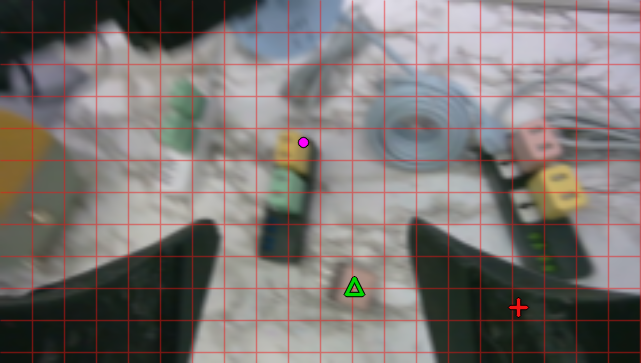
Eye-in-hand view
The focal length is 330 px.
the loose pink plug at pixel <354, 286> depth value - 13.8 in.
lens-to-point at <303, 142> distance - 15.3 in.
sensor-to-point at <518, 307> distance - 2.5 in.
